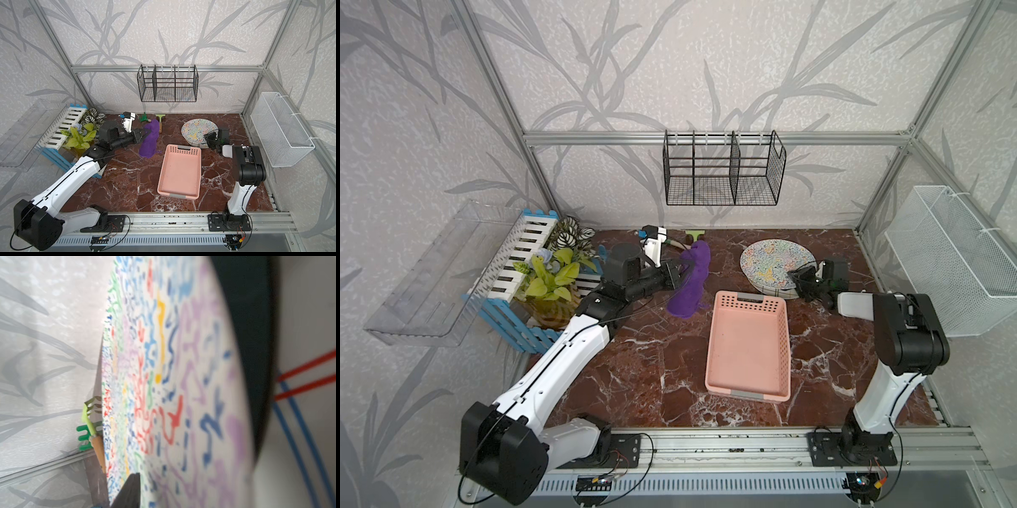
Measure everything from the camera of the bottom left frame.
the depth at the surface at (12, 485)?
65.1 cm.

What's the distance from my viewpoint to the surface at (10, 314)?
26.6 cm.

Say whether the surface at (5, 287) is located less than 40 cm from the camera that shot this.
Yes.

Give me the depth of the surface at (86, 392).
48.6 cm.

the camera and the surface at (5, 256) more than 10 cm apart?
Yes.

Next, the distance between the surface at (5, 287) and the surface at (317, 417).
37.6 cm.

